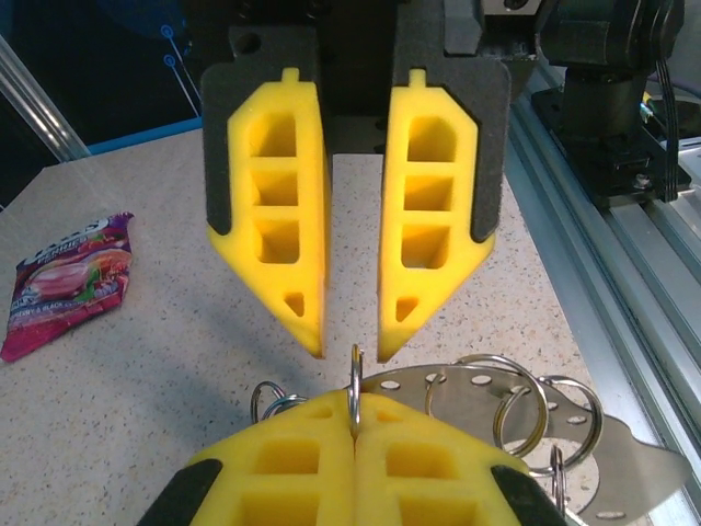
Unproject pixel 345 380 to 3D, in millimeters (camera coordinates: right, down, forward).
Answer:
(-3, 80, 289)

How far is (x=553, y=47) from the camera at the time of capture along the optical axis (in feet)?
1.097

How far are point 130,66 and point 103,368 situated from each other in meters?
0.532

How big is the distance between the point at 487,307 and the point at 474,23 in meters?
0.234

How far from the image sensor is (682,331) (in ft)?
0.823

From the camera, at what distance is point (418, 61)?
91 millimetres

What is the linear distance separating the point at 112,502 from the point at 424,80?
310mm

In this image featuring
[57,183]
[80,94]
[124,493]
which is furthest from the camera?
[80,94]

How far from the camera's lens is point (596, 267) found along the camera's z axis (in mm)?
309

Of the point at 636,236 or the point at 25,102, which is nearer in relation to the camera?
the point at 636,236

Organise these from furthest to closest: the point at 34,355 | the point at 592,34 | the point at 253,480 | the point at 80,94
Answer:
the point at 80,94 > the point at 34,355 > the point at 592,34 > the point at 253,480

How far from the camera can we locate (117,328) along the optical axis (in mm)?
385

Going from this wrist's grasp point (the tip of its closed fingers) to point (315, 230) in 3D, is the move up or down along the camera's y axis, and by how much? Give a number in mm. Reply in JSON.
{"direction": "up", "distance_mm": 41}

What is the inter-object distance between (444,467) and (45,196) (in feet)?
2.468

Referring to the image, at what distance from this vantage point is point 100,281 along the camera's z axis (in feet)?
1.355

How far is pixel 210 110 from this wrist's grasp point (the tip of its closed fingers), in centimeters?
7.5

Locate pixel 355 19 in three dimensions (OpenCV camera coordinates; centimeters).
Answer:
(0.1, -5.7, 9.9)

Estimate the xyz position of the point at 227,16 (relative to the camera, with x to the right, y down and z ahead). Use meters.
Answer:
(-0.029, -0.058, 0.099)

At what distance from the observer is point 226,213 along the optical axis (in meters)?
0.094

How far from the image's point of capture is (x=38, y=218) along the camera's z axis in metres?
0.588

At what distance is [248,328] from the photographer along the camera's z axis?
1.128ft

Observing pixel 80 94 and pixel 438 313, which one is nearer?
pixel 438 313

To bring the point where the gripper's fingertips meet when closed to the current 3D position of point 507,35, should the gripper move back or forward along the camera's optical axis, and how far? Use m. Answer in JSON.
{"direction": "forward", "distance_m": 0.027}

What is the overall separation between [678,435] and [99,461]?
1.166 feet

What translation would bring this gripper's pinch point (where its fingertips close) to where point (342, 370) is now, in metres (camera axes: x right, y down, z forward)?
(-0.007, 0.041, 0.201)

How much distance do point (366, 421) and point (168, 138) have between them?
703mm
